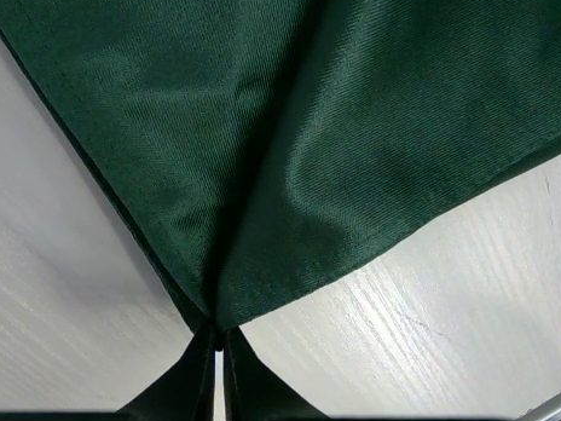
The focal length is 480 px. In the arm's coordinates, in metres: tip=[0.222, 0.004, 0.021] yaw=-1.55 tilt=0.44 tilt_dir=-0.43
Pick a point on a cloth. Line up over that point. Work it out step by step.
Cloth: pixel (271, 131)
Where the gripper would land: (209, 310)
Offset right in the image ≈ 0.017 m
Offset up in the image ≈ 0.060 m
Image right, in the arm's axes = (cos(yaw), sin(yaw)) = (cos(-1.55), sin(-1.55)) = (0.021, -1.000)
Image up, in the arm's axes = (-sin(yaw), cos(yaw)) = (1.000, 0.021)
Move = offset right · image right + offset up · image up = 0.017 · (0.021, -1.000) + 0.060 · (1.000, 0.021) = (0.060, -0.016) m
Target = tip + move = (0.222, 0.004) + (0.060, -0.016) = (0.282, -0.012) m
Length of the move = √(0.060² + (-0.016)²) = 0.062 m
Lined up to begin with (within 0.02 m)? 0.062 ≥ 0.02, so no
